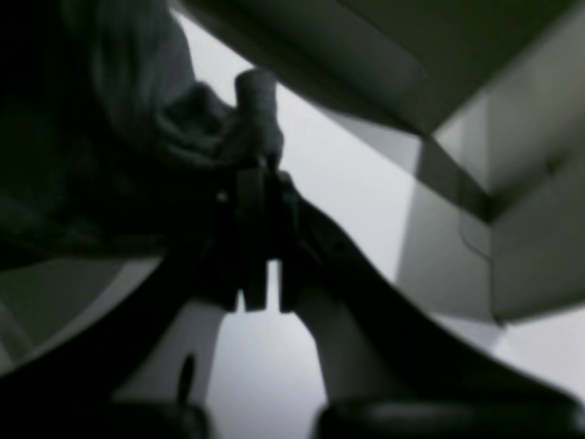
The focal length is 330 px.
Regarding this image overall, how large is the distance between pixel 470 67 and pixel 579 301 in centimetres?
33.9

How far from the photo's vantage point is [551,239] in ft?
1.567

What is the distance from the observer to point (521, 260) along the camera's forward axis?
0.498 meters

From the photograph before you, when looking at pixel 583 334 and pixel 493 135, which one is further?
pixel 493 135

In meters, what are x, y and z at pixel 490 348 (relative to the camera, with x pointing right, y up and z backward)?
(0.244, -0.160, -0.431)

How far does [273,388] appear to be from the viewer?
0.928 ft

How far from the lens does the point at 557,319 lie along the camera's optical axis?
533mm

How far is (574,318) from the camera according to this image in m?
0.555

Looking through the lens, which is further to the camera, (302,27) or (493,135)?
(493,135)

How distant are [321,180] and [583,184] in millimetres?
359

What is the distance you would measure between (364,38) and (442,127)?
200mm

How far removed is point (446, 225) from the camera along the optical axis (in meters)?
0.525

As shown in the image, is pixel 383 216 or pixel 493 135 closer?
pixel 383 216

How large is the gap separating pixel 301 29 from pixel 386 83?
165 millimetres

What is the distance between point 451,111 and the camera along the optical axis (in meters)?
0.565

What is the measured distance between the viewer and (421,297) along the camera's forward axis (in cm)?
42.1

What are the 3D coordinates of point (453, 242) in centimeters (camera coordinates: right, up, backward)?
(23.6, -3.4, -51.1)

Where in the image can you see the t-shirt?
(151,122)
